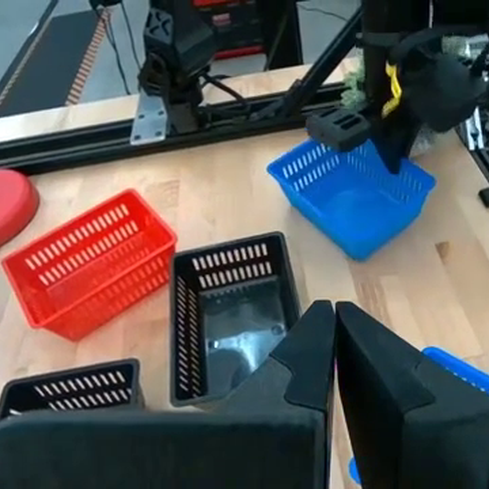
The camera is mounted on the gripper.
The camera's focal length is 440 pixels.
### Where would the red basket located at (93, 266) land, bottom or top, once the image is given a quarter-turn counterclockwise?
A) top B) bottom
B

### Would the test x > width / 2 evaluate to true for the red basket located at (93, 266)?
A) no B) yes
A

